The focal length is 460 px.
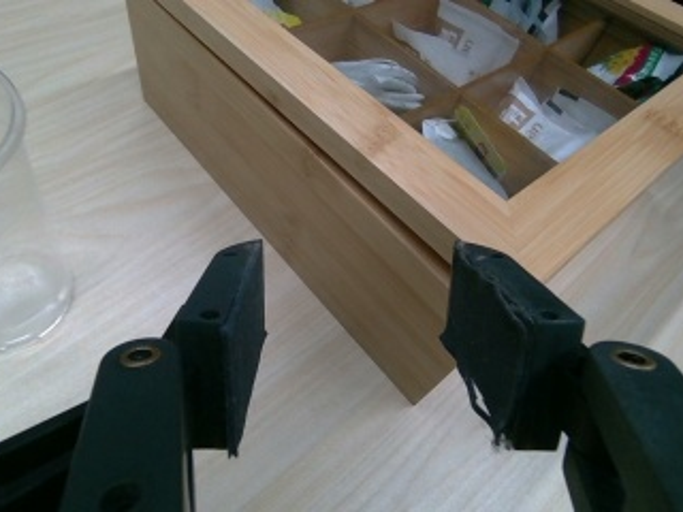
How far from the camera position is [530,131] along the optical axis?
0.226 metres

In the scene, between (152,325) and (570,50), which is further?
(570,50)

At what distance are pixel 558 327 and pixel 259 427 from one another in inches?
5.38

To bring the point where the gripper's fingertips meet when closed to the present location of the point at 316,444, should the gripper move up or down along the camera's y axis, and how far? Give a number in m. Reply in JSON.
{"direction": "down", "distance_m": 0.066}

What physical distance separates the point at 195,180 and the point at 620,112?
0.210m

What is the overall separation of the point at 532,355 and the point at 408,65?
17.2 centimetres

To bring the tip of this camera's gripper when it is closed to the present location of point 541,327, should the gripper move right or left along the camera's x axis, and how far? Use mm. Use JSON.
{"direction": "right", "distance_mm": 27}

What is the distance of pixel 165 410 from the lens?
58mm

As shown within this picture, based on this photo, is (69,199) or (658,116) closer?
(658,116)

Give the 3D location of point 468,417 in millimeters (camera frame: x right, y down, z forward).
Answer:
(53, 68, 198)

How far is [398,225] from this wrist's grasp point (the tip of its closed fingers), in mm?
44

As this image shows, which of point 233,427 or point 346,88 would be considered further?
point 346,88

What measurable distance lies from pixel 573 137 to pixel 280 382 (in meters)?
0.178

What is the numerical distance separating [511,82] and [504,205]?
11.8 centimetres

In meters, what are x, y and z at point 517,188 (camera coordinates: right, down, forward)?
(0.070, -0.027, 0.188)

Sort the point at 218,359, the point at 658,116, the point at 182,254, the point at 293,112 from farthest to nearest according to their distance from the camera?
the point at 182,254, the point at 658,116, the point at 293,112, the point at 218,359

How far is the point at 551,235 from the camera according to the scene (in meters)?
0.137

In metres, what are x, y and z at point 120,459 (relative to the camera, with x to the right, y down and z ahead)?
(-0.025, 0.023, 0.051)

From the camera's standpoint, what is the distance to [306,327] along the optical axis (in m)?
0.208

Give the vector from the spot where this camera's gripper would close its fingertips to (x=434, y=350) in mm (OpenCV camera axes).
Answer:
(28, 26, 51)

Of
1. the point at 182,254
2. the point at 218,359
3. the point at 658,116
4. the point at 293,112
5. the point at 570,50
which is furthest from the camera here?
the point at 570,50

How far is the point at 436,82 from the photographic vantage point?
206 millimetres

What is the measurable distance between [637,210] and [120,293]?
0.982 ft

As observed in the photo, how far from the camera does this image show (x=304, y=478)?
17.3 cm

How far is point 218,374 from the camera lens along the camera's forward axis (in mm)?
73

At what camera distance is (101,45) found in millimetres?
294

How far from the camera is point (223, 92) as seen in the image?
19.2 cm
